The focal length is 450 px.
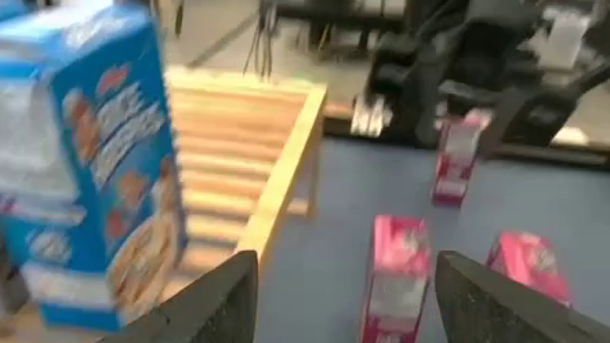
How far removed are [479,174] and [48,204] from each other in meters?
0.656

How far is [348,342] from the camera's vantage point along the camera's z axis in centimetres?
40.8

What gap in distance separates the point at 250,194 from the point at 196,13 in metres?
5.402

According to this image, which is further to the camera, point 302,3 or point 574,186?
point 302,3

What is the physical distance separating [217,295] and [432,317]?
1.334 feet

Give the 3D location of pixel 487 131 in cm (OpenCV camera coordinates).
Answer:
(16.3, -3.5, 39.8)

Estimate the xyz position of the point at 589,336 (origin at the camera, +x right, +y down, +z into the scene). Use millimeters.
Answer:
(41, 24, 63)

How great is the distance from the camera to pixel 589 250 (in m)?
0.548

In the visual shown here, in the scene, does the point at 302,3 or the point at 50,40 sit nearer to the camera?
the point at 50,40

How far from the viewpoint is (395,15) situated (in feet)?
3.609

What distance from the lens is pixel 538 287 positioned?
1.020 feet

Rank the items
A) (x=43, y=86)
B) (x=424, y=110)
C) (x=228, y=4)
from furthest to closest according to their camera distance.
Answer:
(x=228, y=4) > (x=424, y=110) > (x=43, y=86)

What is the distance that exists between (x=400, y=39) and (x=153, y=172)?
306 mm

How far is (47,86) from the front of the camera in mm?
133

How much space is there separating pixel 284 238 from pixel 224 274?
1.466 feet

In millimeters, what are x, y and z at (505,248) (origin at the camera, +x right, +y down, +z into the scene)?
(156, 60, 343)

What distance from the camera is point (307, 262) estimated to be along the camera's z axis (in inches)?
19.67

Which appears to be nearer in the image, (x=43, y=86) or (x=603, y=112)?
(x=43, y=86)

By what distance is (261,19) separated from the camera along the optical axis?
4.113ft

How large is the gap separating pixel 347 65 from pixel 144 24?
3.949m

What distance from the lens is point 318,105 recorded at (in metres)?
0.458

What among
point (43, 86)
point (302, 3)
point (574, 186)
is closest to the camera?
point (43, 86)

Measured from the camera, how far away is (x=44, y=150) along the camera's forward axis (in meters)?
0.141
